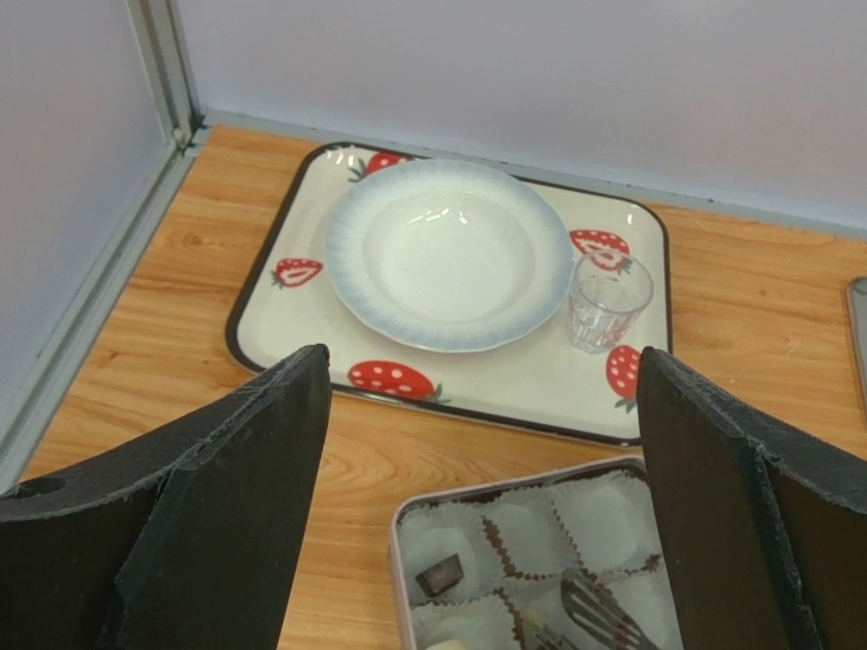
Does the white bowl measure less than 48 cm from side to side? Yes.
Tell me how far into the scene the white bowl sits, measured from the camera. Give it in centimetres. Approximately 60.3 cm.
What's the as-the-crow-flies distance from the white bowl at (446,238) to the strawberry-print tray at (539,386)? Give it in centimetres. Approximately 15.8 cm.
i need the depth for the strawberry-print tray
Give it in centimetres. Approximately 54.1 cm.
